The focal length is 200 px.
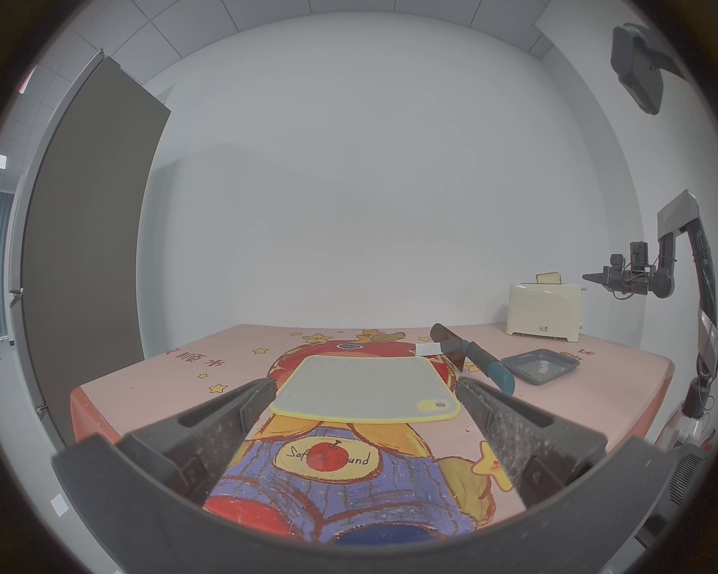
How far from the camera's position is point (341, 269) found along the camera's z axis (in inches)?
25.95

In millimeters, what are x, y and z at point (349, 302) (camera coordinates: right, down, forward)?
(-32, 55, 661)

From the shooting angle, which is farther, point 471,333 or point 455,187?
point 455,187

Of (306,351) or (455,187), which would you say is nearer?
(306,351)

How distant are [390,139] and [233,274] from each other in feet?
2.602

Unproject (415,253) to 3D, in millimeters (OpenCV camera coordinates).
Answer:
(198, -113, 656)

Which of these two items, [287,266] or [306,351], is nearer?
[306,351]

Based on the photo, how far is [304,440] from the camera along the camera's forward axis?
17.1 cm

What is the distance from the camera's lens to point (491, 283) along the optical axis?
2.143 feet

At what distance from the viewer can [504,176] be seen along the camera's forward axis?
637 millimetres

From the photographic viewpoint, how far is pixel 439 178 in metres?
0.647

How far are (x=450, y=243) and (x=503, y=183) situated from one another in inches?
15.51

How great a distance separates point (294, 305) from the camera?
663 mm

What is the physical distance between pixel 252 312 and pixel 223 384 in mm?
443

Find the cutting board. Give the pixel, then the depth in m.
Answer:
[366, 387], 0.284 m

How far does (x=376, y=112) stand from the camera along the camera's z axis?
636 millimetres

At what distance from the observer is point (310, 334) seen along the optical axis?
1.915 feet

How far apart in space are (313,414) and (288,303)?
1.623 ft
